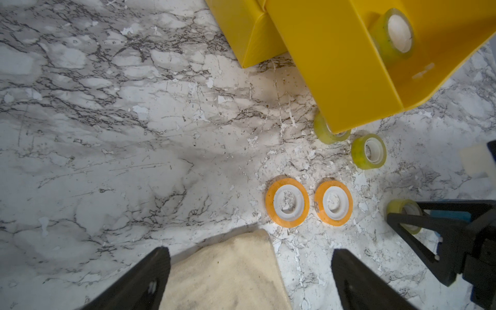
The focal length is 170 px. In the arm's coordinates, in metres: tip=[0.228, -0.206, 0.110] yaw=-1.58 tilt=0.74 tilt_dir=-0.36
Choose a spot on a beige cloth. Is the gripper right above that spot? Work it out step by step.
Beige cloth: at (230, 276)
Where the gripper would land: (222, 227)
Offset right in the image ≈ 0.007 m
Offset up in the image ≈ -0.043 m
Image right, in the arm's axes = (cos(yaw), sin(yaw)) = (cos(-1.58), sin(-1.58)) = (-0.009, -1.000)
Image up, in the arm's axes = (-sin(yaw), cos(yaw)) = (1.000, -0.009)
Move = offset right * image right + offset up * image up = 0.007 * (-0.009, -1.000) + (-0.043) * (1.000, -0.009) = (-0.043, -0.007) m
Goal = tip + move = (0.228, -0.206) + (-0.043, -0.007) = (0.185, -0.213) m
Distance to move = sqrt((-0.043)^2 + (-0.007)^2) = 0.044 m
Lined up (within 0.02 m)? 0.044 >= 0.02, so no
